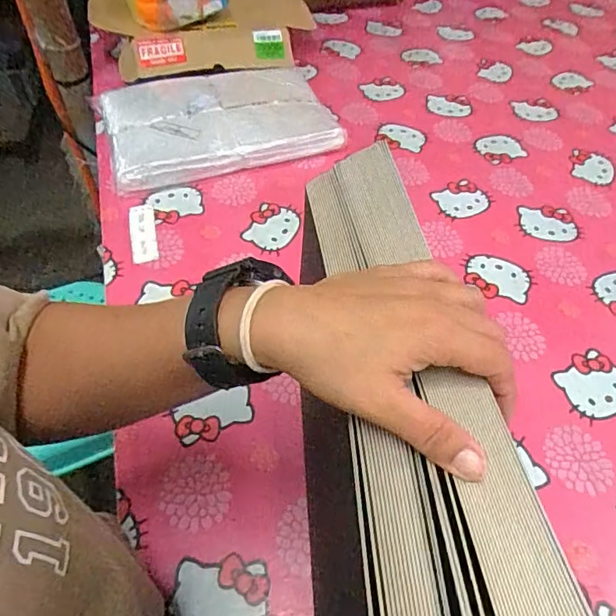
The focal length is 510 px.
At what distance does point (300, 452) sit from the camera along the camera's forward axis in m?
0.495

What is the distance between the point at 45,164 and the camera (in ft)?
6.022

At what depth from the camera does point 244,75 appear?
836 mm

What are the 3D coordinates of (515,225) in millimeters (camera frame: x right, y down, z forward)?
(289, -115, 685)

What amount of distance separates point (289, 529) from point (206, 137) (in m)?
0.544

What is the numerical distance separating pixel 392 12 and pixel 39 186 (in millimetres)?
1409

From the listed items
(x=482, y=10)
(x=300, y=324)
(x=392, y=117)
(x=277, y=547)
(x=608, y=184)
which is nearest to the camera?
(x=300, y=324)

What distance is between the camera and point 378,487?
0.222 meters

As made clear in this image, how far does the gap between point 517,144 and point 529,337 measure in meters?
0.392

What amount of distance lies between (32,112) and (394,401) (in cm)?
198.1

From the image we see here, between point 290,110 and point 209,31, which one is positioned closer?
point 290,110

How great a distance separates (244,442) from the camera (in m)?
0.504

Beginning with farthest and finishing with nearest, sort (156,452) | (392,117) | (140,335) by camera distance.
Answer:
(392,117), (156,452), (140,335)

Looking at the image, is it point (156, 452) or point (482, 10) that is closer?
point (156, 452)

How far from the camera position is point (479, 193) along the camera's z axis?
72.4cm

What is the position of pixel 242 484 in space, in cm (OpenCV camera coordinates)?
(-5.9, 16.3, 47.8)

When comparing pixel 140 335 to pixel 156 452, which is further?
pixel 156 452

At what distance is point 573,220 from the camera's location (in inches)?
27.30

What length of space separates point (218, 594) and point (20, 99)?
1.885 metres

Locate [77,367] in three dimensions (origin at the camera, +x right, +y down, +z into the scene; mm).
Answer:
(-124, 32, 287)

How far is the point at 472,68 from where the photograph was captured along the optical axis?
0.997 m

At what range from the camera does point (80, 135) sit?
95.2 cm

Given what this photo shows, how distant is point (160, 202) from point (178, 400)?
0.486 meters
